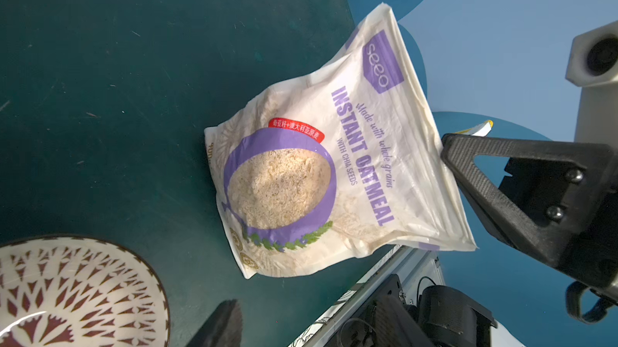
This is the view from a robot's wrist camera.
**Horizontal direction for moving the patterned bowl at pixel (51, 301) to the bag at pixel (333, 179)? (left/right)**
right

**Which vertical image direction should the gripper follow to keep its distance from the patterned bowl at pixel (51, 301)?**
up

**Moving the gripper 180mm ahead, are its fingertips carried past the bag at pixel (333, 179)? (Y/N)**
Y

**For the patterned bowl at pixel (51, 301) to reach the bag at pixel (333, 179), which vertical direction in the image does it need to move?**
up

